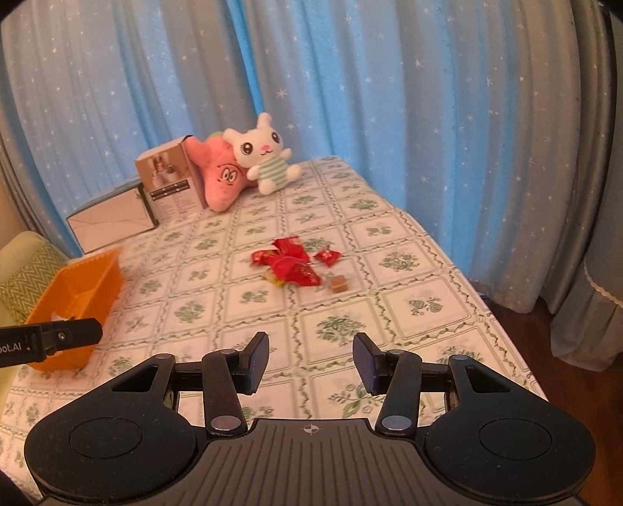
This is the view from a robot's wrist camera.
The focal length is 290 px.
The point at (x=282, y=35) appears at a camera distance of 0.596 metres.
Along the optical axis, the point at (x=315, y=19) is offset behind the point at (x=122, y=481) by 0.559 metres.
For the point at (x=414, y=369) versus the point at (x=270, y=87), closer to the camera is the point at (x=414, y=369).
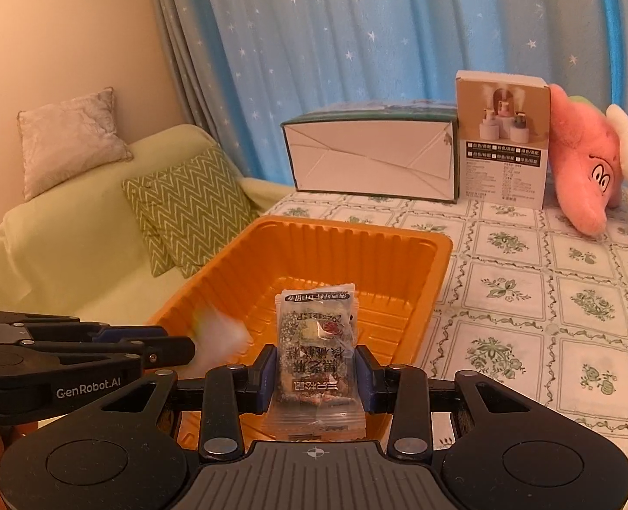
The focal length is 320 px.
The point at (x=228, y=227) appears at a camera distance of 1.120 metres.
For the point at (x=209, y=130) versus the point at (x=109, y=292), closer to the camera is the point at (x=109, y=292).
